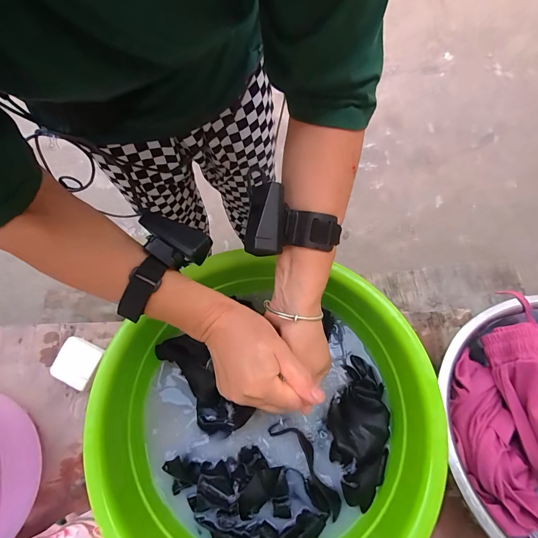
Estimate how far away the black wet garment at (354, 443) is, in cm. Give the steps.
Endpoints: (361, 357), (354, 506)
Physical span ~ 20.3 cm
Apparent span = sqrt((361 - 354)**2 + (506 - 357)**2) = 149 px
Focal length ~ 320 px
Distance from the camera = focal length * physical span / apparent span = 320 * 20.3 / 149 = 43.6 cm
